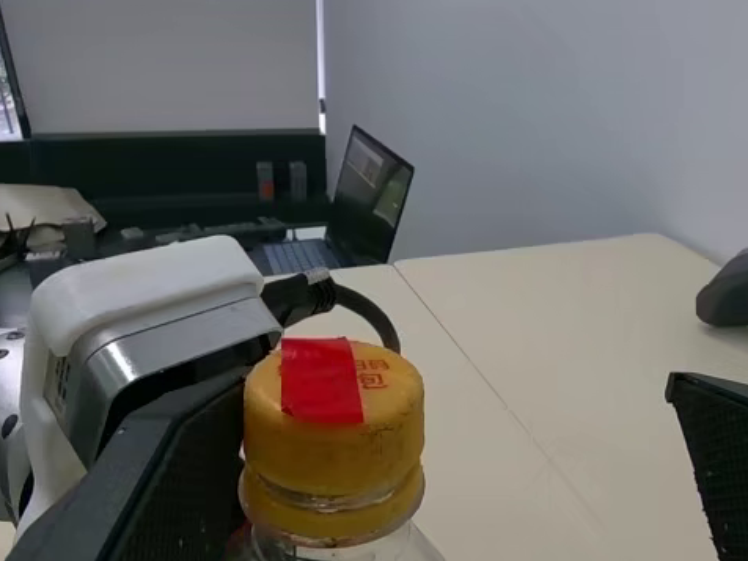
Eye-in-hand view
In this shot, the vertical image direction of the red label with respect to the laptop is down.
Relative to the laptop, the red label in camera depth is closer.
